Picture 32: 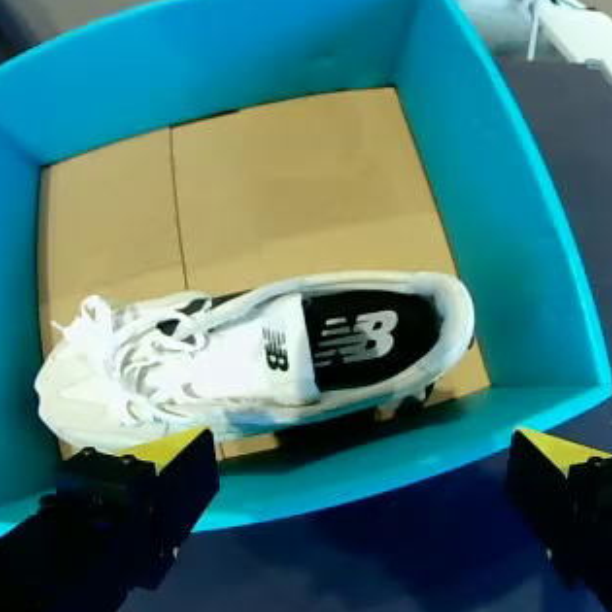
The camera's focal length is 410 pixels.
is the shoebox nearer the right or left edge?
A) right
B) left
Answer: A
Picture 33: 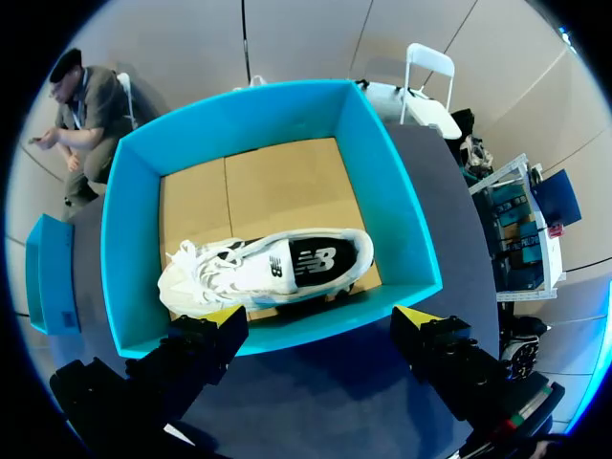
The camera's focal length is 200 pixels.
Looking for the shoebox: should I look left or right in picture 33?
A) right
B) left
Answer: B
